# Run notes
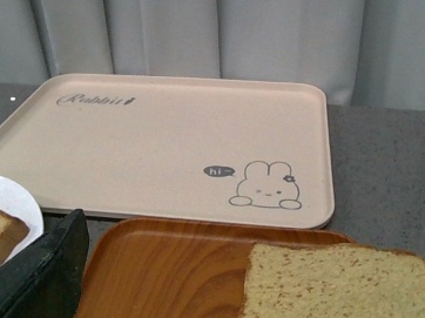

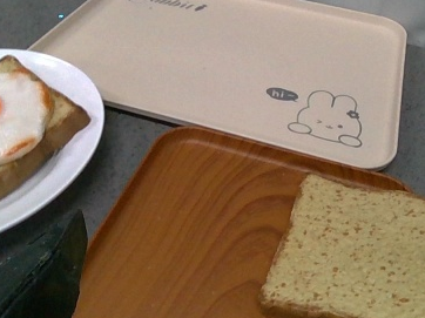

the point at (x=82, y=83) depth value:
42 centimetres.
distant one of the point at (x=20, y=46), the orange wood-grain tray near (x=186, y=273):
The point at (x=20, y=46).
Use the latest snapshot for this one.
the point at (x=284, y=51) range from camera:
52 centimetres.
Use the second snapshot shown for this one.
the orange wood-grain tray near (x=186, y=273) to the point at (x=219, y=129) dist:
14 centimetres.
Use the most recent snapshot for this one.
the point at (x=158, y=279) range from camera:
33 centimetres.
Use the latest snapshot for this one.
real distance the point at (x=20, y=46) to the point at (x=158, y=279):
33 centimetres.
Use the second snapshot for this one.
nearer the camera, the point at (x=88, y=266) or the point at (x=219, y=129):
The point at (x=88, y=266).
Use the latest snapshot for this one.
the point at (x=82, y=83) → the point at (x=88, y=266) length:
17 centimetres.
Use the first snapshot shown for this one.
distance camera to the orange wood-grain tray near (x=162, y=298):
37 centimetres.
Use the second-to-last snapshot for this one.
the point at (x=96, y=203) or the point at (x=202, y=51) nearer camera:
The point at (x=96, y=203).
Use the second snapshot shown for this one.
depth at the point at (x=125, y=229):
35 centimetres.
